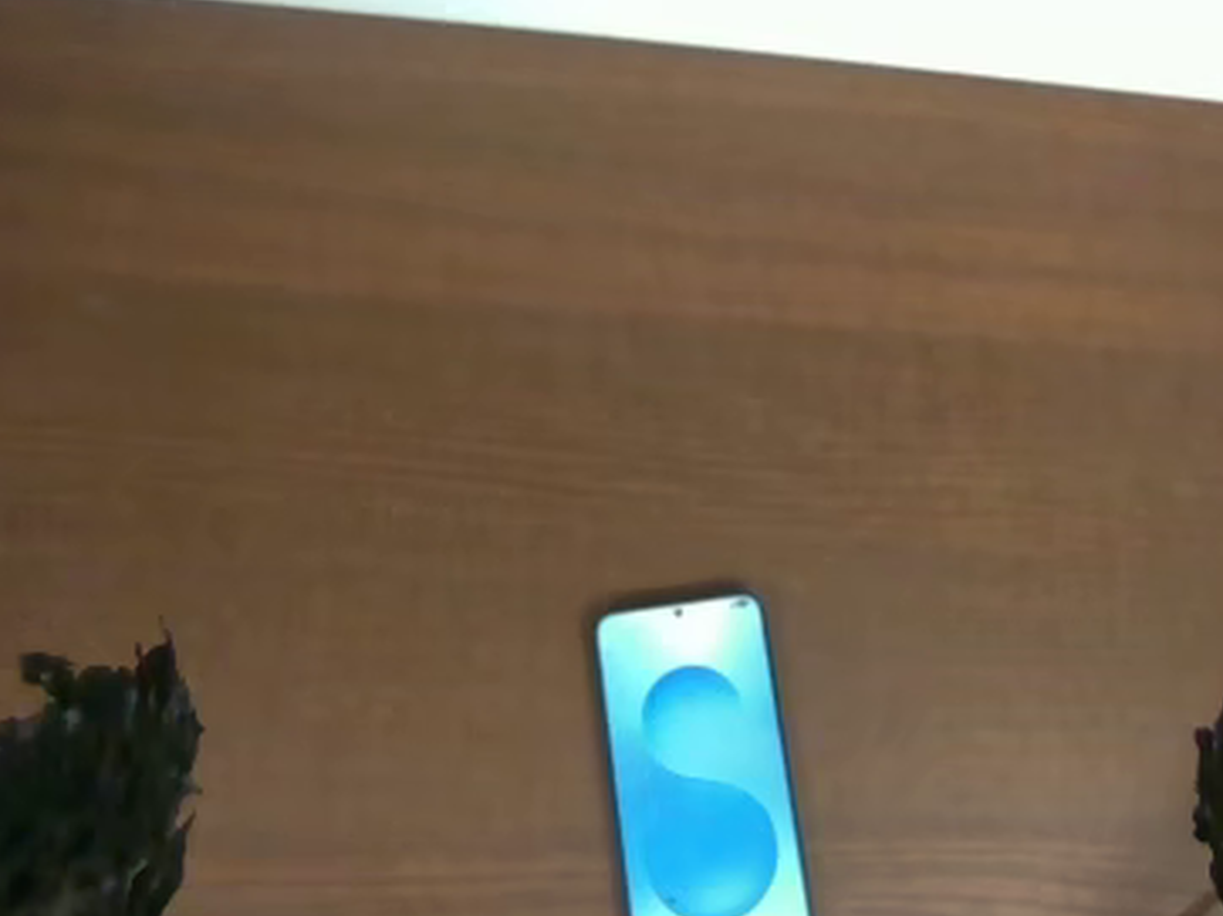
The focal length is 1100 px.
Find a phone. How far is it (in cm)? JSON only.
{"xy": [711, 853], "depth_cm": 45.1}
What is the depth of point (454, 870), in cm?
44.3
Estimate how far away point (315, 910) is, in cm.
43.3
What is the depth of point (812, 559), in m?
0.50
